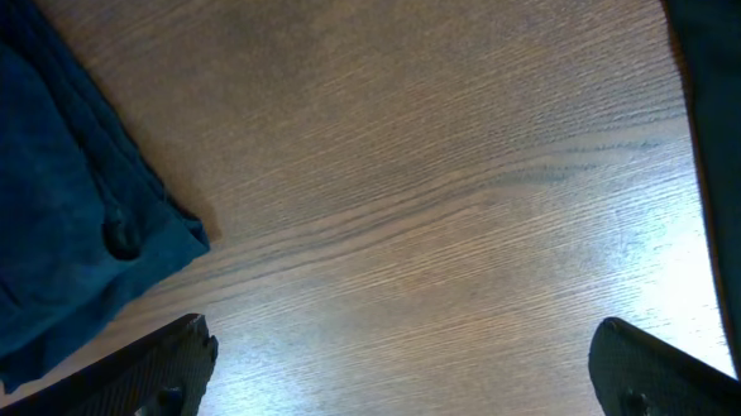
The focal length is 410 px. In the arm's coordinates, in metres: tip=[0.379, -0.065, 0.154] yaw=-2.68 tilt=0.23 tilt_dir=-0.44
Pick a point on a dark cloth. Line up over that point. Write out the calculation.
Dark cloth: pixel (735, 0)
Spot straight below the gripper: (441, 178)
Gap right in the picture ≈ 0.141 m
Gap up in the picture ≈ 0.096 m
Picture right, in the arm's axes = (cos(yaw), sin(yaw)) = (cos(-2.68), sin(-2.68)) = (-0.895, -0.445)
Picture up, in the arm's axes = (-sin(yaw), cos(yaw)) = (0.445, -0.895)
Move = gap right × picture right + gap up × picture up = 0.141 × (-0.895, -0.445) + 0.096 × (0.445, -0.895) = (-0.083, -0.149) m
New position = tip + move = (0.379, -0.065) + (-0.083, -0.149) = (0.296, -0.214) m
Distance to move = √((-0.083)² + (-0.149)²) = 0.171 m
Lined up before the move (within 0.02 m)? 0.171 ≥ 0.02, so no
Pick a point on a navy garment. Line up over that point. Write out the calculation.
Navy garment: pixel (99, 237)
Spot straight below the gripper: (441, 178)
Gap right in the picture ≈ -0.245 m
Gap up in the picture ≈ -0.050 m
Picture right, in the arm's axes = (cos(yaw), sin(yaw)) = (cos(-2.68), sin(-2.68)) = (-0.895, -0.445)
Picture up, in the arm's axes = (-sin(yaw), cos(yaw)) = (0.445, -0.895)
Move = gap right × picture right + gap up × picture up = -0.245 × (-0.895, -0.445) + (-0.050) × (0.445, -0.895) = (0.197, 0.154) m
New position = tip + move = (0.379, -0.065) + (0.197, 0.154) = (0.576, 0.089) m
Distance to move = √(0.197² + 0.154²) = 0.250 m
Lined up before the move (within 0.02 m)? 0.250 ≥ 0.02, so no
